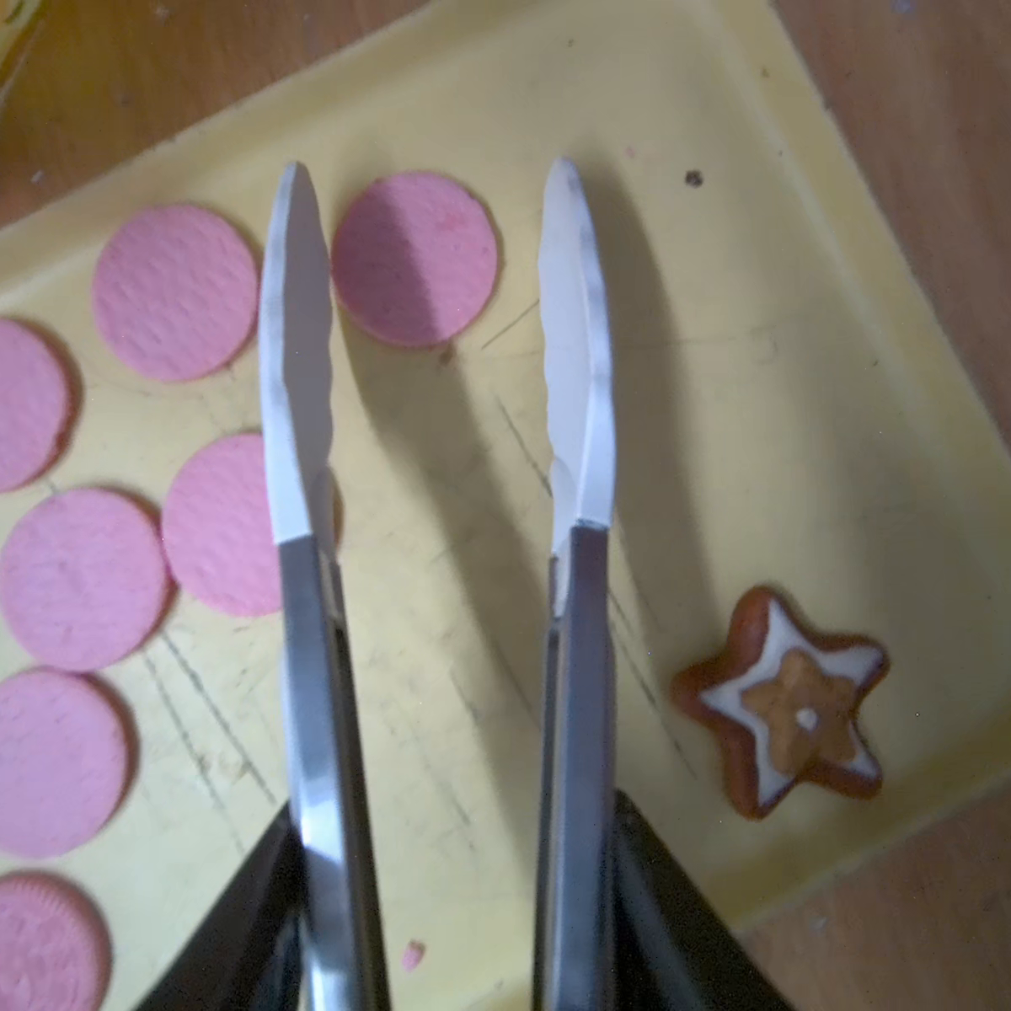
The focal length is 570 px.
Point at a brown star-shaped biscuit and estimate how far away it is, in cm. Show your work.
Location: (782, 689)
Edges: (719, 744), (884, 651)
Apparent span = √((884 − 719)² + (744 − 651)²) = 189 px
Actual span ≈ 4.4 cm
Distance = focal length × actual span ÷ apparent span = 570 × 4.4 ÷ 189 = 13.3 cm
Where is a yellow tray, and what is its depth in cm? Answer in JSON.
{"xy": [815, 461], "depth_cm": 14.7}
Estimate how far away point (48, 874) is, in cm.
14.3
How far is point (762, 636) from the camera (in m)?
0.14
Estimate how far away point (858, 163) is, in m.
0.15
